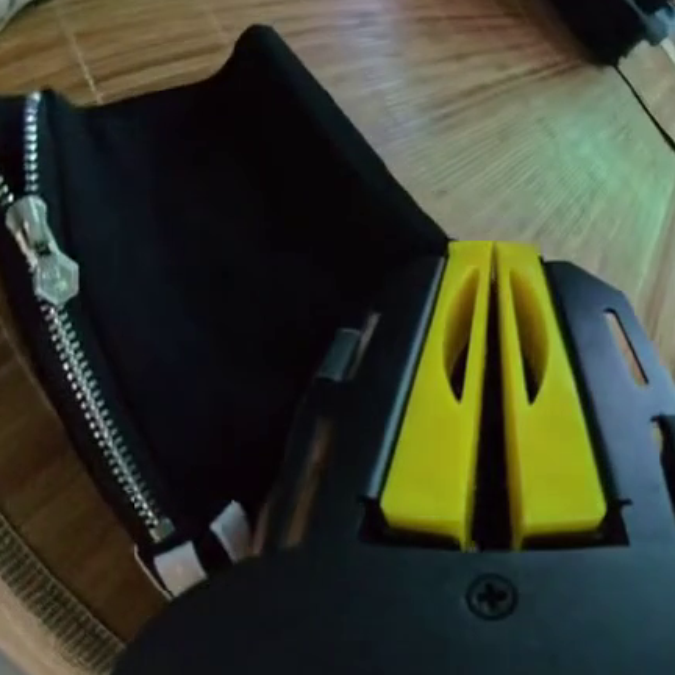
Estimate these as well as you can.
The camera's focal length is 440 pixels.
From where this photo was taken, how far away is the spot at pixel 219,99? 188 mm
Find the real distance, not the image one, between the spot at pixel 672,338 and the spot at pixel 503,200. 231 mm
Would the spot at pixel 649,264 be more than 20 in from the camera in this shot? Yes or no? no
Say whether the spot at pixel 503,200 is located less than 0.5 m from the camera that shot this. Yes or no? yes
